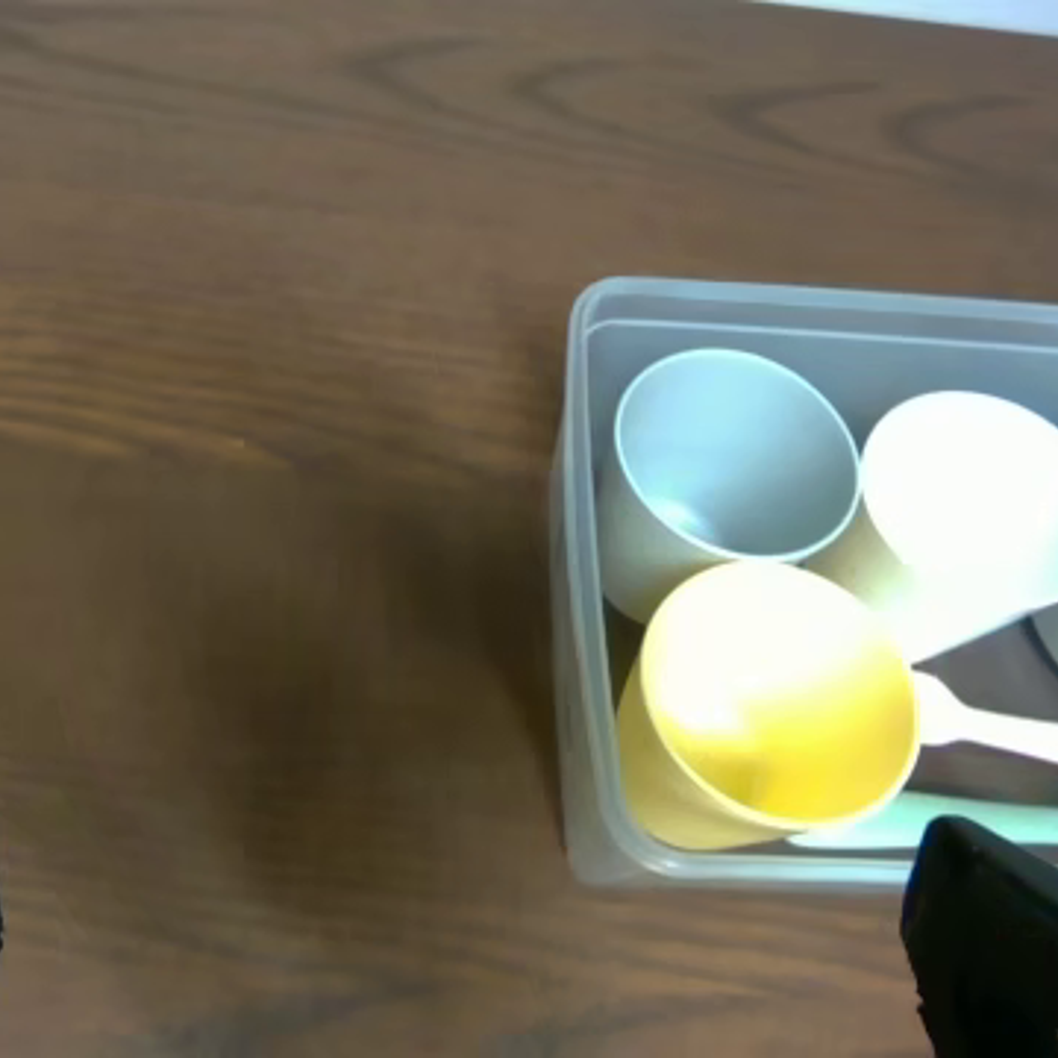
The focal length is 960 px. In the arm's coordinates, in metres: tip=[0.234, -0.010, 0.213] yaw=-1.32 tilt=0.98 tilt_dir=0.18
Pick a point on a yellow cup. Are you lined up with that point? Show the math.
Yellow cup: at (771, 700)
Where the gripper would land if lowered straight down: (359, 1004)
Error right in the image ~ 0.124 m
Error up in the image ~ 0.086 m
Image right, in the arm's axes = (cos(yaw), sin(yaw)) = (cos(-1.32), sin(-1.32)) = (0.248, -0.969)
Image up, in the arm's axes = (-sin(yaw), cos(yaw)) = (0.969, 0.248)
Move = error right * image right + error up * image up = 0.124 * (0.248, -0.969) + 0.086 * (0.969, 0.248) = (0.114, -0.099) m
New position = tip + move = (0.234, -0.010) + (0.114, -0.099) = (0.348, -0.109) m
Length of the move = sqrt(0.114**2 + (-0.099)**2) = 0.151 m
Lined up (within 0.02 m)? 0.151 >= 0.02, so no
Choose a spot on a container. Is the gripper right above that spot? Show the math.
Container: at (586, 592)
Where the gripper would land if lowered straight down: (359, 1004)
Error right in the image ~ 0.052 m
Error up in the image ~ 0.094 m
Image right, in the arm's axes = (cos(yaw), sin(yaw)) = (cos(-1.32), sin(-1.32)) = (0.248, -0.969)
Image up, in the arm's axes = (-sin(yaw), cos(yaw)) = (0.969, 0.248)
Move = error right * image right + error up * image up = 0.052 * (0.248, -0.969) + 0.094 * (0.969, 0.248) = (0.104, -0.027) m
New position = tip + move = (0.234, -0.010) + (0.104, -0.027) = (0.338, -0.037) m
Length of the move = sqrt(0.104**2 + (-0.027)**2) = 0.107 m
Lined up (within 0.02 m)? 0.107 >= 0.02, so no
